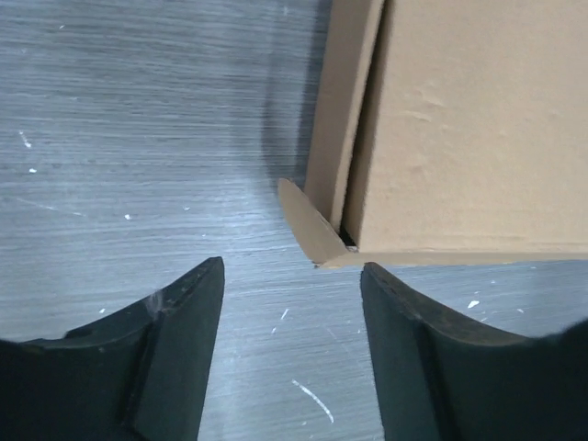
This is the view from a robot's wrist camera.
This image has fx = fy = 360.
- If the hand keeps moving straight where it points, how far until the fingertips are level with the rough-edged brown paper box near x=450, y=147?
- 6.4 cm along the approach axis.
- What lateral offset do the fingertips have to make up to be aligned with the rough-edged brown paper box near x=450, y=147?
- It comes to 8.2 cm right.
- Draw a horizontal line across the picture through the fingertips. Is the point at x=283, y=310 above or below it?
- In the picture, the point at x=283, y=310 is below the fingertips.
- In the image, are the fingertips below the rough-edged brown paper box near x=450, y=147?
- Yes.
